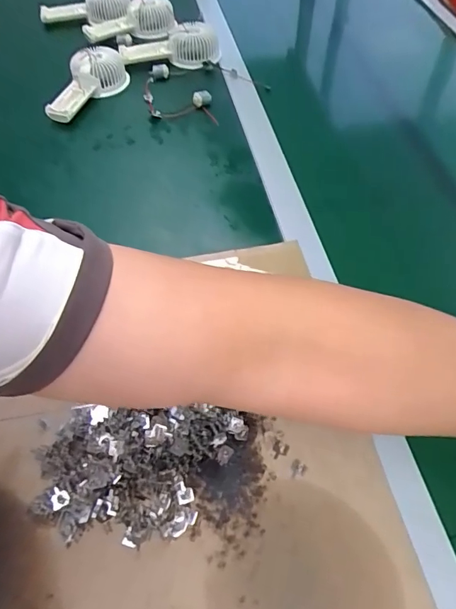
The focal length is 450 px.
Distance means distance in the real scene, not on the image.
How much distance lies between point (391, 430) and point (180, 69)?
26.51 inches

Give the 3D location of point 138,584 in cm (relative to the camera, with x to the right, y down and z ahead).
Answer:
(-6.6, 20.6, 32.8)

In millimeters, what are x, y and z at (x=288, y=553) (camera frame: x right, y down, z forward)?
(45, 187, 336)

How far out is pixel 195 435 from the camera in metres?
0.371

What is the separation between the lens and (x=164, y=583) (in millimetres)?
328

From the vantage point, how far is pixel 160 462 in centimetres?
36.1

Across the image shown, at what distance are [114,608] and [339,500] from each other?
0.603 feet

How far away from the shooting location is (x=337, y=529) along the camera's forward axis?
0.342 metres

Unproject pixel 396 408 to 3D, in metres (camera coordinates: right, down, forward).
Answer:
(0.105, 0.065, 0.278)

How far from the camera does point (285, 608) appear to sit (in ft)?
1.040

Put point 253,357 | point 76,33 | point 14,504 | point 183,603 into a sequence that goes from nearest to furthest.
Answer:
1. point 253,357
2. point 183,603
3. point 14,504
4. point 76,33

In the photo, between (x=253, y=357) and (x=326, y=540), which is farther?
(x=326, y=540)

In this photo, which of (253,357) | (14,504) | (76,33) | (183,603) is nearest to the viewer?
(253,357)

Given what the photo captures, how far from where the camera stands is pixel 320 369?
10.56 inches

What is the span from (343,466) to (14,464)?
0.905ft

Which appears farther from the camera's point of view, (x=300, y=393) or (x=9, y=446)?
(x=9, y=446)

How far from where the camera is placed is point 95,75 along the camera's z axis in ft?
2.242

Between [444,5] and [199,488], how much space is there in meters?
1.015

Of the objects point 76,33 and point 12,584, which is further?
point 76,33

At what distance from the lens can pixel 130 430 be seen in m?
0.367

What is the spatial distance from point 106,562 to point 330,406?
0.210 metres

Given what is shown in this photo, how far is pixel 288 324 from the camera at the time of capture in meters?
0.263

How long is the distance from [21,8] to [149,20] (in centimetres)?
26.0
